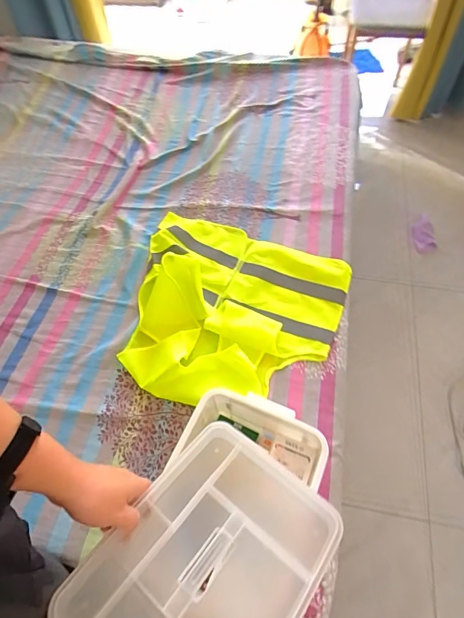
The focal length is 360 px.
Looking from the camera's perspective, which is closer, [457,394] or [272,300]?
[272,300]

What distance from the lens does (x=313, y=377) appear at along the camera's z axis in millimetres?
816

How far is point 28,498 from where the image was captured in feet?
2.358

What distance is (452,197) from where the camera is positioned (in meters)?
1.579

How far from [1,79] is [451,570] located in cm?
224.8

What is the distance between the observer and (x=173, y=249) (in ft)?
2.909

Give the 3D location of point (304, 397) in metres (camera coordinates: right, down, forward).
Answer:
(0.158, 0.192, 0.794)

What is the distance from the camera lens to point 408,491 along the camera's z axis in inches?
39.18

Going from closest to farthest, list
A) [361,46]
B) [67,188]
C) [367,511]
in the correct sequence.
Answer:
[367,511], [67,188], [361,46]

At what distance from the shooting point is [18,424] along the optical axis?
0.352m

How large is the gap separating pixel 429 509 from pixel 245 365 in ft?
2.299

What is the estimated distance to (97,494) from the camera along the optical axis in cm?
38.9

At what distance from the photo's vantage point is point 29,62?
149.2cm

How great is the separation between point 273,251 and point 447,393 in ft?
2.419

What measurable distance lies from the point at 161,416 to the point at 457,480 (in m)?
0.870

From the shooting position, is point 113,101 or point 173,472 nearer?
point 173,472

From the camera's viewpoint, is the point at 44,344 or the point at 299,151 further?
the point at 299,151

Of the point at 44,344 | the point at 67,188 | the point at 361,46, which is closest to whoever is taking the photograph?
the point at 44,344

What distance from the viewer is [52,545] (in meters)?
0.663

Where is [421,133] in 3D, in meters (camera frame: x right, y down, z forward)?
(0.926, -0.859, 1.784)

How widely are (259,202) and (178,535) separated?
0.871 m

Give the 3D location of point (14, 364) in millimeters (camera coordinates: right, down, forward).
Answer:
(-510, 130, 857)

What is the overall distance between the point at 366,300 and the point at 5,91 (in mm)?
1620
